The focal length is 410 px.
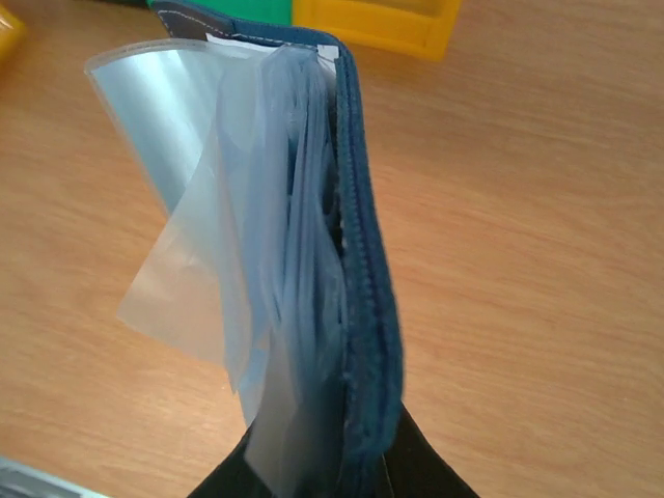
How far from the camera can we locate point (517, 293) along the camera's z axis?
0.319 meters

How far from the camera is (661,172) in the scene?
0.319m

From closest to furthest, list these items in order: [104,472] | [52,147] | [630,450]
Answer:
[630,450] < [104,472] < [52,147]

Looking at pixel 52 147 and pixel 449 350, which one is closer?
pixel 449 350

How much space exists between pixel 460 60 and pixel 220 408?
0.347m

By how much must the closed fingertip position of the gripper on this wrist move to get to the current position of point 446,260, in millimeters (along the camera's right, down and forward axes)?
(93, -22, 230)

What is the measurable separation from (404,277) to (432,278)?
0.022 meters

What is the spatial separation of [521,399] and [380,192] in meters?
0.195

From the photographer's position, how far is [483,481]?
31.0 cm

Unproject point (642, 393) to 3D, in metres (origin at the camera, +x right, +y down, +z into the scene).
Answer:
(0.238, 0.112, 0.307)

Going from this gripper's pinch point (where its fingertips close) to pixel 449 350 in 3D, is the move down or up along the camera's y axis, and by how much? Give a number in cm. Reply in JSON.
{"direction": "down", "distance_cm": 4.8}

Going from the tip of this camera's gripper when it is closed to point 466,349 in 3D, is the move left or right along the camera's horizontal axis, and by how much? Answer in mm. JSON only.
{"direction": "right", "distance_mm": 107}

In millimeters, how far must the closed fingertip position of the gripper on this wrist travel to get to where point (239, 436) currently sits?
269

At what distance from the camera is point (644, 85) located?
1.067 ft

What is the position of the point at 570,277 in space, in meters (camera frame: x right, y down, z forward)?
(0.189, 0.025, 0.317)

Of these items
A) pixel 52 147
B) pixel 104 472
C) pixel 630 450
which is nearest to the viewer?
pixel 630 450

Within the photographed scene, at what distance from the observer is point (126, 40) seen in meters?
0.359

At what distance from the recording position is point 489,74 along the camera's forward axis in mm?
335

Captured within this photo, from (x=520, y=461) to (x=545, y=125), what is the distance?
265 mm

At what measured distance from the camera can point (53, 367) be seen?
1.117 ft

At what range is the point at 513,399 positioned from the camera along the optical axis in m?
0.313

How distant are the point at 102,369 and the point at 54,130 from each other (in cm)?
21.4

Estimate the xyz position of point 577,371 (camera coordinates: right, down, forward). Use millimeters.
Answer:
(191, 97, 311)

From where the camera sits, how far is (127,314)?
337mm

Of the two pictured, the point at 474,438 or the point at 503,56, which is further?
the point at 503,56

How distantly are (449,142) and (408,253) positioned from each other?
9.7 cm

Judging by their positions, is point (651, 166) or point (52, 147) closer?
point (651, 166)
